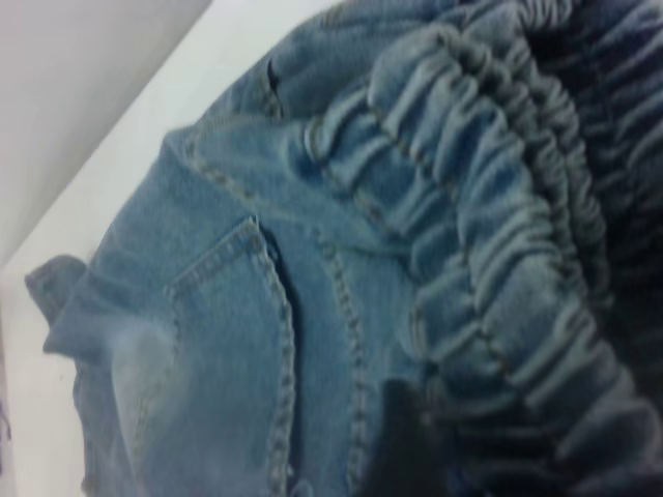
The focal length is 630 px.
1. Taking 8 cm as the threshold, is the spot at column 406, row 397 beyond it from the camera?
Yes.
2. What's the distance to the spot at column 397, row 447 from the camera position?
Roughly 10 cm.
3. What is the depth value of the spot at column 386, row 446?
Roughly 10 cm.
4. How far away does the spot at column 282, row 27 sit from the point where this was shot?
Roughly 29 cm.
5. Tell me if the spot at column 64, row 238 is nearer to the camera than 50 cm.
No.
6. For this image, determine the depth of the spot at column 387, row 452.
Roughly 10 cm.
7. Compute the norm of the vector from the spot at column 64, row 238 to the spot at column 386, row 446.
Roughly 61 cm.
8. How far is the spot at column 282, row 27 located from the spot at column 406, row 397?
Roughly 22 cm.
